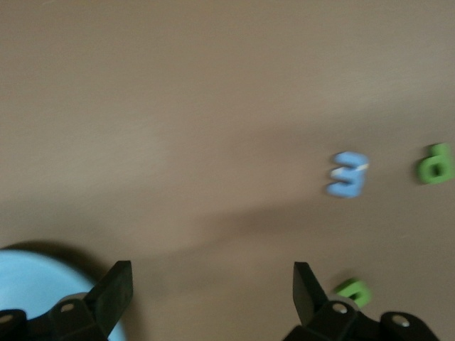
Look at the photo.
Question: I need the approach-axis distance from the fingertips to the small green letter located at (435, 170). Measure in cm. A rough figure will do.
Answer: 8 cm

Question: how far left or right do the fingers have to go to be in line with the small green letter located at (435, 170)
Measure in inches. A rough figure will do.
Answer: Right: 7 in

